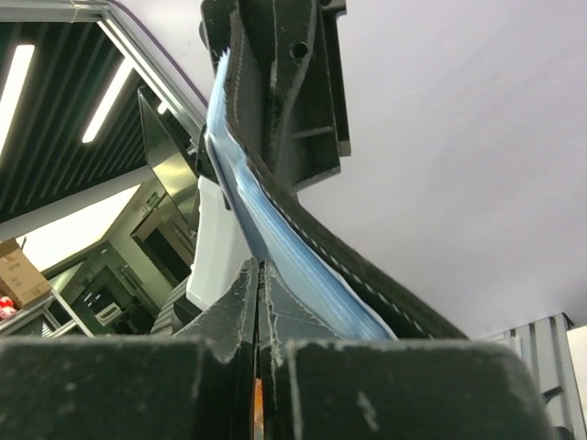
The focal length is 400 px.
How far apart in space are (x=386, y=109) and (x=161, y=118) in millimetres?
348

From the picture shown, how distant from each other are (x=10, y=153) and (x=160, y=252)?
6.849ft

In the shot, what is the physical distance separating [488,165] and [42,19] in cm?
75.9

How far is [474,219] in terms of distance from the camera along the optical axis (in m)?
0.620

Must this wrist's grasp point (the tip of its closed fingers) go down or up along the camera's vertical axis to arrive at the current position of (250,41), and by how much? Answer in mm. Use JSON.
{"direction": "up", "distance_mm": 106}

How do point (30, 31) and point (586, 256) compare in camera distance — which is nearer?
point (586, 256)

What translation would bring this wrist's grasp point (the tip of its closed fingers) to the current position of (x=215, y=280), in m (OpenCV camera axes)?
(-0.071, 0.048, 0.278)

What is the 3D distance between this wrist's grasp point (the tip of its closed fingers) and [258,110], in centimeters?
6.9

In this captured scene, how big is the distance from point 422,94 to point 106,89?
9.979ft

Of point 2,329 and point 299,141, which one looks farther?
point 2,329

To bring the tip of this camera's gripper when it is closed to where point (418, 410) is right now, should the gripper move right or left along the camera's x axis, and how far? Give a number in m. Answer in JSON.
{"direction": "right", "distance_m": 0.023}

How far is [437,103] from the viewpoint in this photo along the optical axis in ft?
1.888

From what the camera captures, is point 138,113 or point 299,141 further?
point 138,113

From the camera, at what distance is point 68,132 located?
3.090 metres

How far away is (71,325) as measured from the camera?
10.310 ft

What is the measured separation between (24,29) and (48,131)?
103.2 cm

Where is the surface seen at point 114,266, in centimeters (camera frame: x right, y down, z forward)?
(-211.9, 54.7, 451.2)

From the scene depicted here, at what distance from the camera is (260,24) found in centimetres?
19.6

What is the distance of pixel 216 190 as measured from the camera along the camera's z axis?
1.178ft

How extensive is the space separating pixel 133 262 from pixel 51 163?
1631mm

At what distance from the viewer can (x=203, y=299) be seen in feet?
1.468

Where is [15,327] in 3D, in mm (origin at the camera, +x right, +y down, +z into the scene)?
(-2190, 849, 2928)

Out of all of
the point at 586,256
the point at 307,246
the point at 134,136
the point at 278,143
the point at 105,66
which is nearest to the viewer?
the point at 307,246

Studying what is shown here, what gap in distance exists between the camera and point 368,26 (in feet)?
1.874

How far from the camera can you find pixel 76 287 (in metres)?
4.357

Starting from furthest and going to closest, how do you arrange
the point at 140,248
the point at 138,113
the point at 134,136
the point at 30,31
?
the point at 140,248
the point at 134,136
the point at 138,113
the point at 30,31

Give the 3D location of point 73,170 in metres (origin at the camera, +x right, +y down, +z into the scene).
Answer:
(-2.122, -0.474, 3.656)
